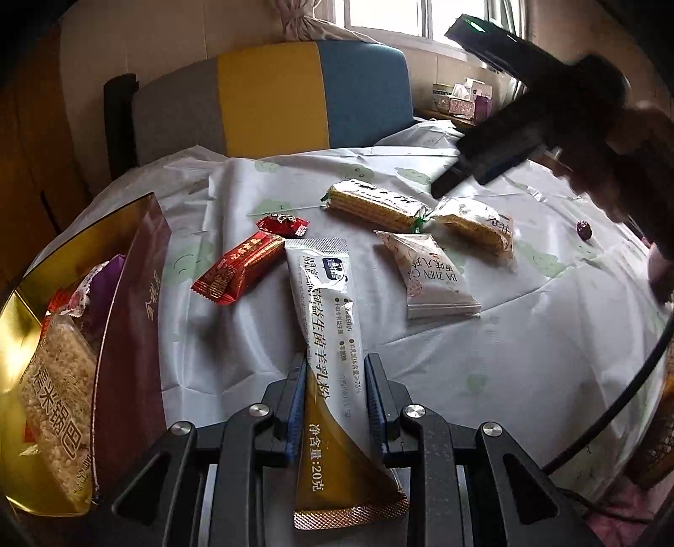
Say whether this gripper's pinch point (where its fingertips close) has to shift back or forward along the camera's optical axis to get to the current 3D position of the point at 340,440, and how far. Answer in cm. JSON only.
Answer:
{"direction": "back", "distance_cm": 4.1}

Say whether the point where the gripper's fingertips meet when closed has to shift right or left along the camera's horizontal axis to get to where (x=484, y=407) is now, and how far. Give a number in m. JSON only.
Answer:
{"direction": "right", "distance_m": 0.074}

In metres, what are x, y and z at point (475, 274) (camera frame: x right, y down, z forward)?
(0.107, -0.015, 0.176)

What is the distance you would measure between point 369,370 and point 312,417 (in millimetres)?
31

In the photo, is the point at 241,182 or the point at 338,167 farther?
the point at 338,167

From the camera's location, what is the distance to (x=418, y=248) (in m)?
0.17

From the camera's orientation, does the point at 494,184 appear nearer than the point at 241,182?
No

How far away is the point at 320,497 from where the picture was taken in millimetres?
76

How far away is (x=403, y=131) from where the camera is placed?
0.80 meters

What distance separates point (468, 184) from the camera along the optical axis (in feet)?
1.04

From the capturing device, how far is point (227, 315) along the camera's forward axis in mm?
150

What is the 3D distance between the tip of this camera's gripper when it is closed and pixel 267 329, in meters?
0.04

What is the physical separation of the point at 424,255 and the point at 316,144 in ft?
2.79

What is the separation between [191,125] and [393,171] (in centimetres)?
80.2

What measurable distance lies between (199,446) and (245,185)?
0.920 feet

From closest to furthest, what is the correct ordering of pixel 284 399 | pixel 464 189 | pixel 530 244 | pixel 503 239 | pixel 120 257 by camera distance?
pixel 284 399 < pixel 120 257 < pixel 503 239 < pixel 530 244 < pixel 464 189

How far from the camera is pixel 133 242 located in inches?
4.91

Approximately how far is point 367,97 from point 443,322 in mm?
976

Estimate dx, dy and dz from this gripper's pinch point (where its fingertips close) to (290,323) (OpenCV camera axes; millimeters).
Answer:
(-24, -18, 13)

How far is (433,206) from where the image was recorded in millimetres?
252

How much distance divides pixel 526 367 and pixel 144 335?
0.22 m

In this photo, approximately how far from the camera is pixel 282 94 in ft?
2.27

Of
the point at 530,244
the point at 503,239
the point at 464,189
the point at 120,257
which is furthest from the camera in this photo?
the point at 464,189

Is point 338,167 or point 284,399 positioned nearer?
point 284,399

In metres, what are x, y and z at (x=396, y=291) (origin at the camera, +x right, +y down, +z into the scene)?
(0.039, -0.002, 0.162)

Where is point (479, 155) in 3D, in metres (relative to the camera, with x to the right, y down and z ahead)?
(0.080, -0.077, 0.111)

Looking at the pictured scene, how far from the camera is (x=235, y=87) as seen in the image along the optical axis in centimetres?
63.6
